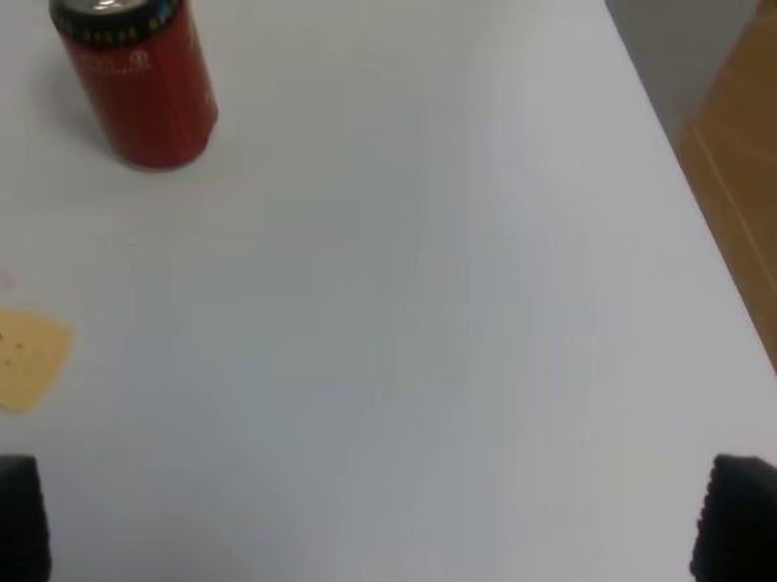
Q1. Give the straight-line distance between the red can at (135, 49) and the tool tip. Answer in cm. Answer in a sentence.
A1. The Euclidean distance from the gripper fingertips to the red can at (135, 49) is 32.0 centimetres.

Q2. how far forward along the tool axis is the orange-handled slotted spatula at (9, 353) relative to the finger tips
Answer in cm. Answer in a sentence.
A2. Along the tool axis, the orange-handled slotted spatula at (9, 353) sits beyond the tool tip by 27.5 centimetres.

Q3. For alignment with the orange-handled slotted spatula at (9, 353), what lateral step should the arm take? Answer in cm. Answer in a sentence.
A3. Measured left/right from the fingertips, the orange-handled slotted spatula at (9, 353) sits 17.2 centimetres to the left.

